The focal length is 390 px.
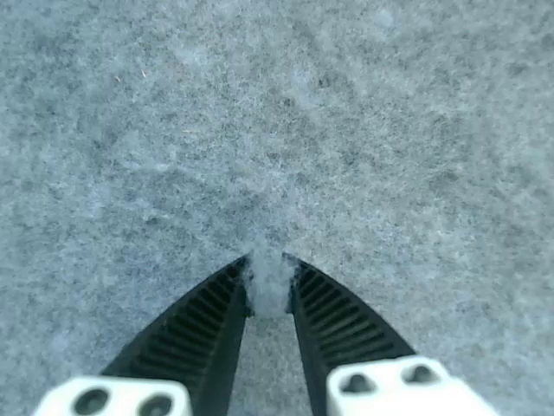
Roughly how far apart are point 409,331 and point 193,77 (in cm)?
11.2

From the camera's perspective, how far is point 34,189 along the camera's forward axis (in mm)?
137

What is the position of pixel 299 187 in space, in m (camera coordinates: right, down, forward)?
(0.008, -0.007, 0.132)

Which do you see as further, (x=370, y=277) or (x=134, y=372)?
(x=370, y=277)

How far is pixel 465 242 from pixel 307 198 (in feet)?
0.175

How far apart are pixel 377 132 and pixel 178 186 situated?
70 millimetres

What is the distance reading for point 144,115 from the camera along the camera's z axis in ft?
0.444

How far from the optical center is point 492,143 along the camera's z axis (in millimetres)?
129

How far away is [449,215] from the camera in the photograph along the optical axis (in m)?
0.129

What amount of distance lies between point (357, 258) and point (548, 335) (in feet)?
0.214

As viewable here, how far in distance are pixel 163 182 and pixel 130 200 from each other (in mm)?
13

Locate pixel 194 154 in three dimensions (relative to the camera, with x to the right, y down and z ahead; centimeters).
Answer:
(-2.8, -1.8, 13.4)

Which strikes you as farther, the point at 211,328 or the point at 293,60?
the point at 293,60

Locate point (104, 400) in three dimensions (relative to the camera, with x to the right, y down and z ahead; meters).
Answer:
(-0.031, 0.035, 0.071)

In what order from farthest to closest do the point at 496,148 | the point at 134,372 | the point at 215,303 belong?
the point at 496,148, the point at 215,303, the point at 134,372

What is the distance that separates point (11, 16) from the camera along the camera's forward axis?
0.140 m

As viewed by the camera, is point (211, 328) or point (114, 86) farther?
point (114, 86)

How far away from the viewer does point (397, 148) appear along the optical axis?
13.1 centimetres

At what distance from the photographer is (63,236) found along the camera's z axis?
136 mm

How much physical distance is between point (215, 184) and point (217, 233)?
1.7 cm

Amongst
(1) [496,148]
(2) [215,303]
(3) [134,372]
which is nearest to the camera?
(3) [134,372]

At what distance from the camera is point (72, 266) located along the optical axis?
13.6 centimetres

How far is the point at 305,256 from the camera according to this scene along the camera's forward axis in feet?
0.431
